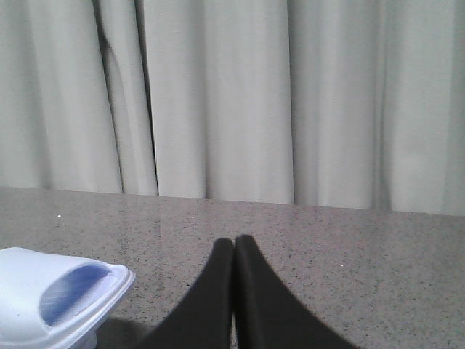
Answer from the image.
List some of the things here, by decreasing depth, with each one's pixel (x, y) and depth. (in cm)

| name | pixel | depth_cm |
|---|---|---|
| gray curtain | [343, 103] | 59.4 |
| white plastic container | [48, 301] | 25.1 |

